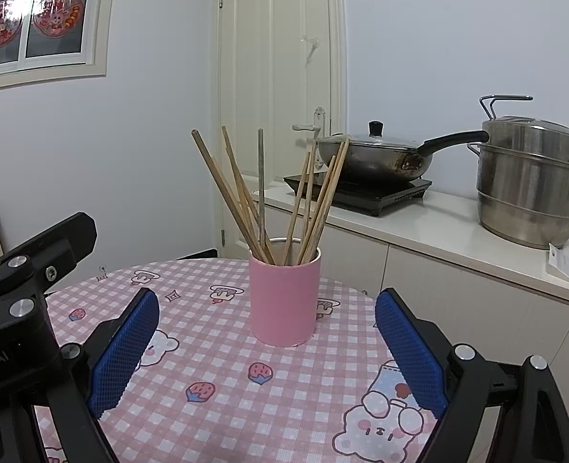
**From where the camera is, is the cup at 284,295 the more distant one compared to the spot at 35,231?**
No.

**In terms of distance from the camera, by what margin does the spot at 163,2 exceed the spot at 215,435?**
856 mm.

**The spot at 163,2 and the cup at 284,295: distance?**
1511 mm.

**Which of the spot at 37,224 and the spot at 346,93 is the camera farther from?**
The spot at 37,224.

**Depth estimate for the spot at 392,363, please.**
249 mm.

